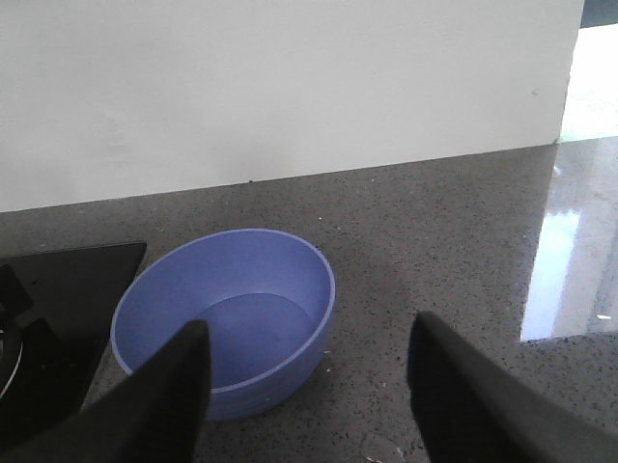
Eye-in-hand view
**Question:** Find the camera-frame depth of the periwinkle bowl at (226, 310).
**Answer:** About 15.4 in.

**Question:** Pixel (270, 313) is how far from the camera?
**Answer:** About 15.2 in.

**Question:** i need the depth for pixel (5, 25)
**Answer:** About 18.4 in.

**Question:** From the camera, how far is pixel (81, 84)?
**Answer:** About 19.8 in.

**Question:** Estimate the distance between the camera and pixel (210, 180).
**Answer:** About 22.9 in.

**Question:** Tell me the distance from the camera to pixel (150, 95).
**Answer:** About 20.2 in.

